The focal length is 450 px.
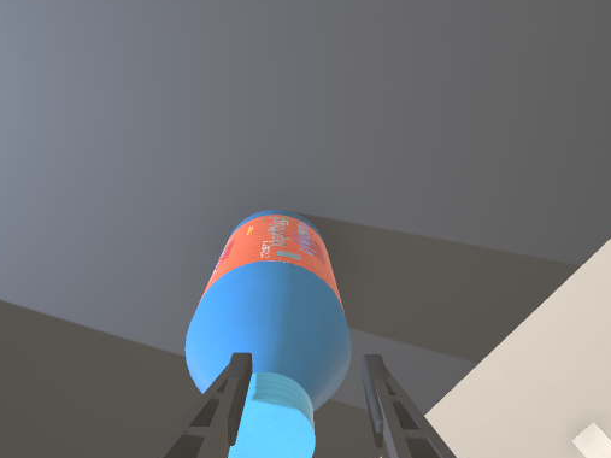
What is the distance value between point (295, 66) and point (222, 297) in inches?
5.97

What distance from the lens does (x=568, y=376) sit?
1368mm

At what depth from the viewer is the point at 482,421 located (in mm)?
1397

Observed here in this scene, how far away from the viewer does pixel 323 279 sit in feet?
0.610

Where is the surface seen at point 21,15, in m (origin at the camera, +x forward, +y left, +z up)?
(0.245, 0.151, 0.114)

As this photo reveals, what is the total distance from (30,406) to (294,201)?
22.9 cm

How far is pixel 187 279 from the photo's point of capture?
0.940 ft

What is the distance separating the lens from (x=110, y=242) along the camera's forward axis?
0.914 ft

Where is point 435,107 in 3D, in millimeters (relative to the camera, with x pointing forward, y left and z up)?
(266, -77, 72)

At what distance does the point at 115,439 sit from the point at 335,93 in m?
0.279

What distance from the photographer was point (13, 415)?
12.06 inches

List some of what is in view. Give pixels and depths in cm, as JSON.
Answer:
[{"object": "bottle", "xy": [283, 338], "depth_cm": 14.8}]

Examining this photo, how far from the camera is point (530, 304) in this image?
30.1cm

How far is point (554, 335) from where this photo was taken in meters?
1.329

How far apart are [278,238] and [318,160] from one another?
7.5 cm

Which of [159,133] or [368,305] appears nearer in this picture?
[159,133]
